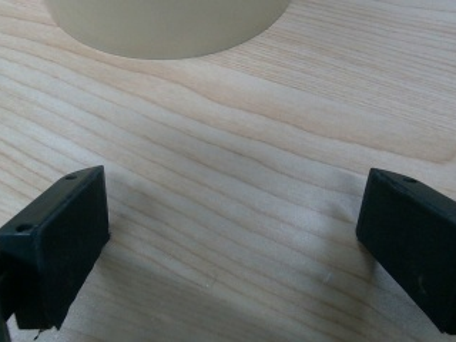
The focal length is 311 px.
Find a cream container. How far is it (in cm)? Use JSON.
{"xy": [167, 25], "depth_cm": 12.3}
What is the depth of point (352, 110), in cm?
12.4
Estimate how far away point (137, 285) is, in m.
0.095
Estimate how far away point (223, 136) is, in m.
0.119
